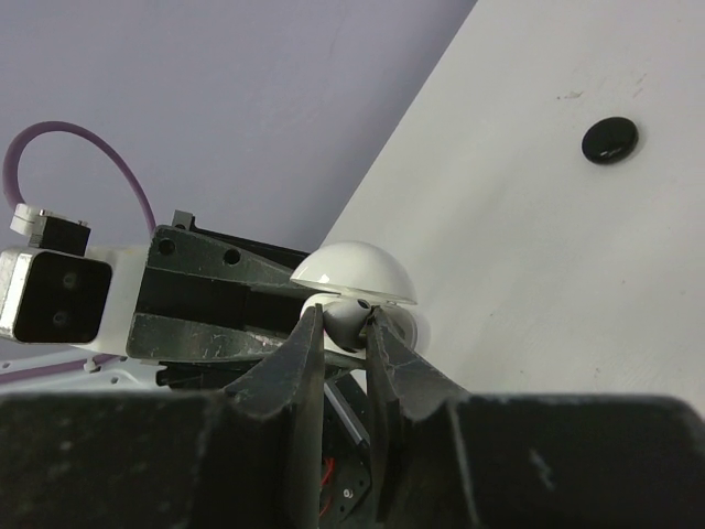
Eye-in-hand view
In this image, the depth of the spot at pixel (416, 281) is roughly 55.0 centimeters.
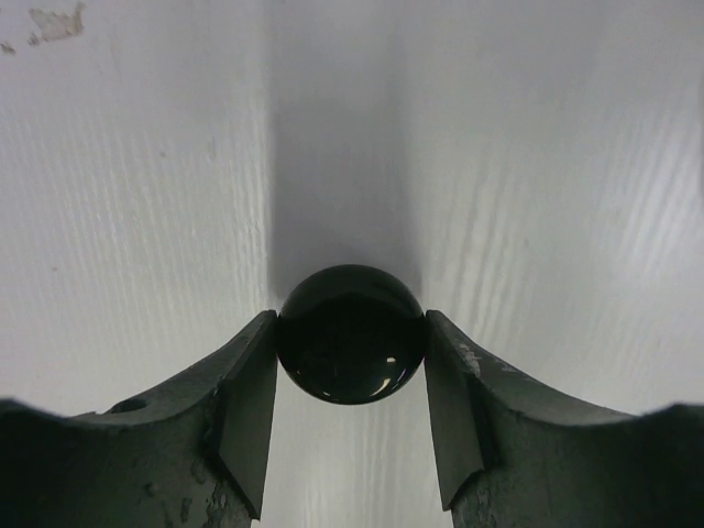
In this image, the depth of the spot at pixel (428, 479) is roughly 19.6 centimeters.
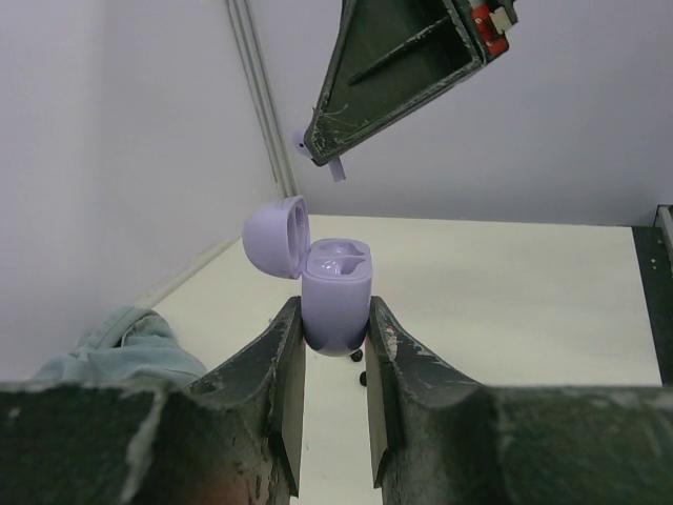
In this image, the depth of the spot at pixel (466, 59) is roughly 16.9 centimeters.
